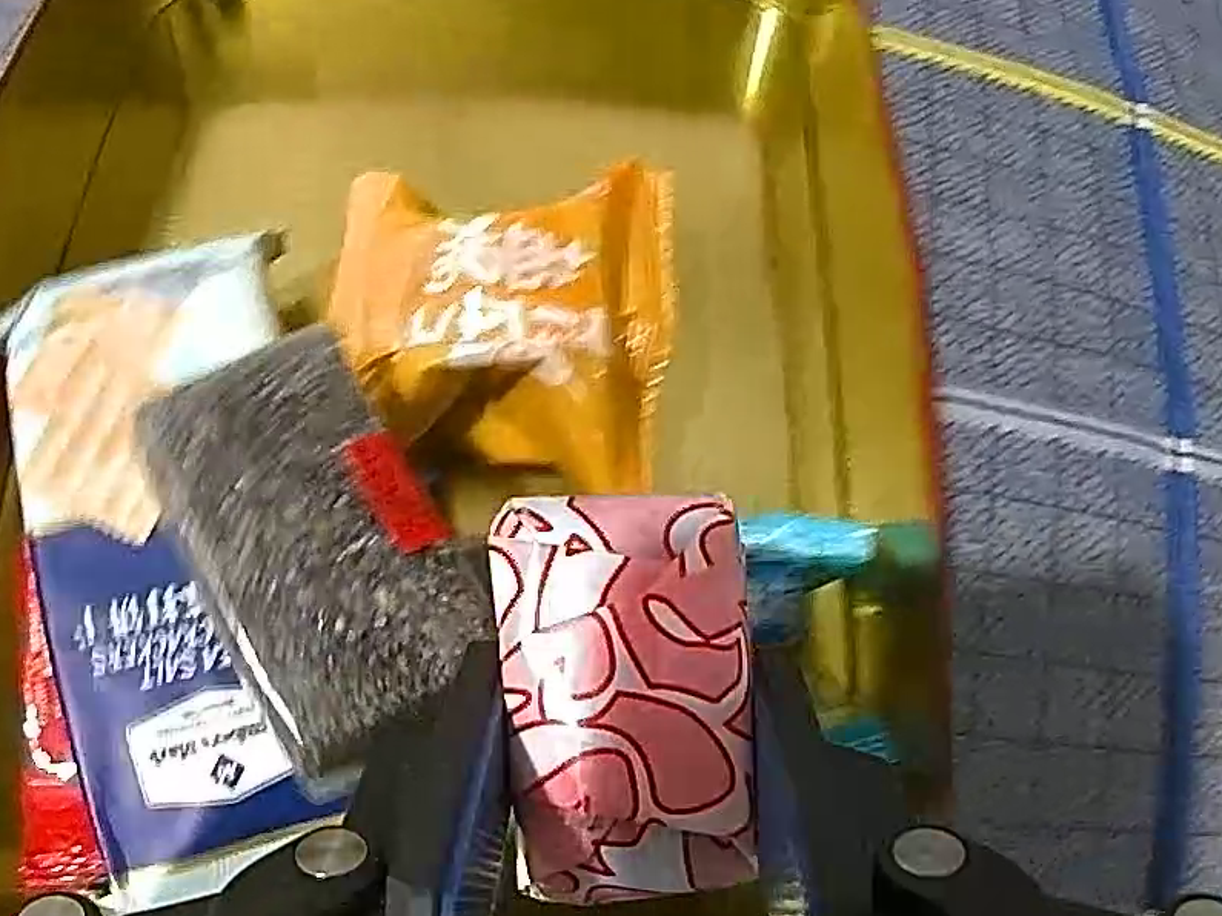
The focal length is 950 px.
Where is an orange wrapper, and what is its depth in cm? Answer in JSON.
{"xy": [521, 335], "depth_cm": 15.0}
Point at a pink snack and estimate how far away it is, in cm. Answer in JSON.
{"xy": [623, 598], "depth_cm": 10.8}
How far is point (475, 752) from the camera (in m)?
0.095
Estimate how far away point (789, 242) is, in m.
0.213
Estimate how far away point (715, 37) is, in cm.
23.5
